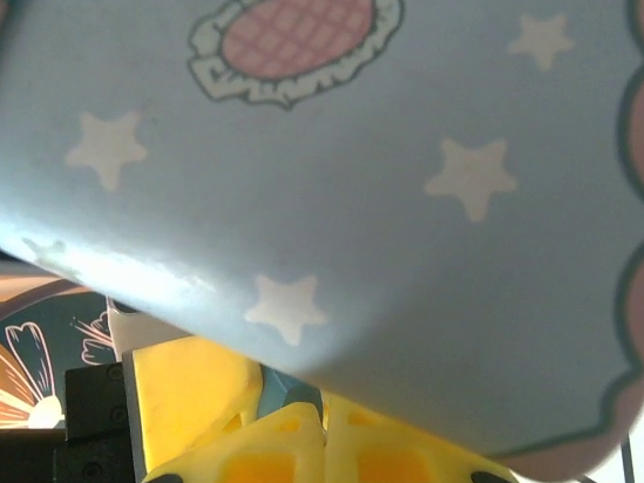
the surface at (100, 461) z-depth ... 6in.
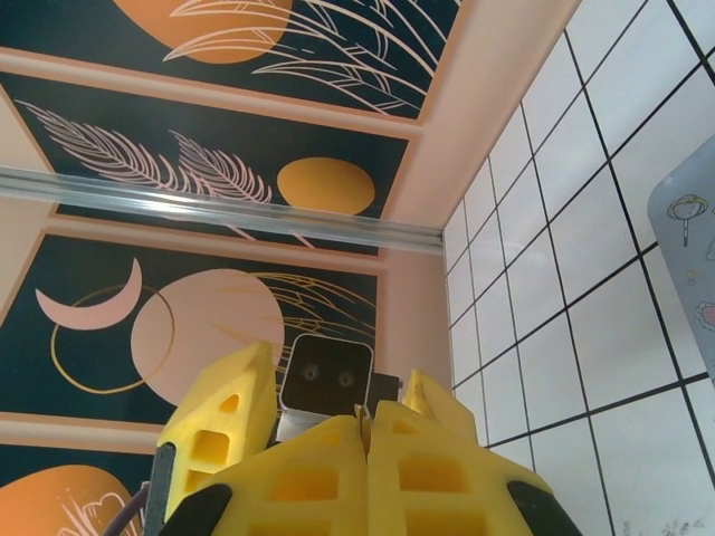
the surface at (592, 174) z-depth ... 16in.
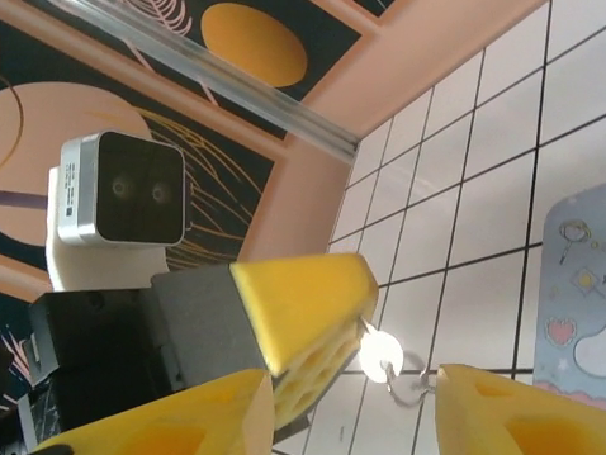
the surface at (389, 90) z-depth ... 31in.
